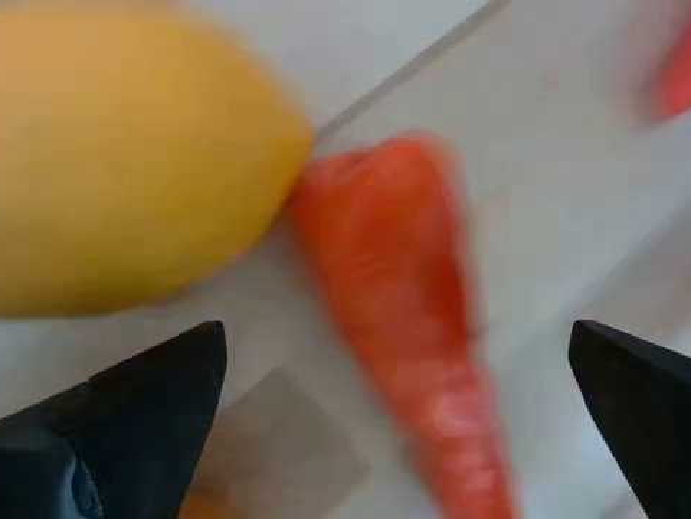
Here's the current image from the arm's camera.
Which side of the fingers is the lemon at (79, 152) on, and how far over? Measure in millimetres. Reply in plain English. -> Measured left/right from the fingertips, the lemon at (79, 152) sits 51 mm to the left.
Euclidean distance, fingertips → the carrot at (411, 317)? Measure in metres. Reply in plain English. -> The gap from the gripper tips to the carrot at (411, 317) is around 0.011 m.
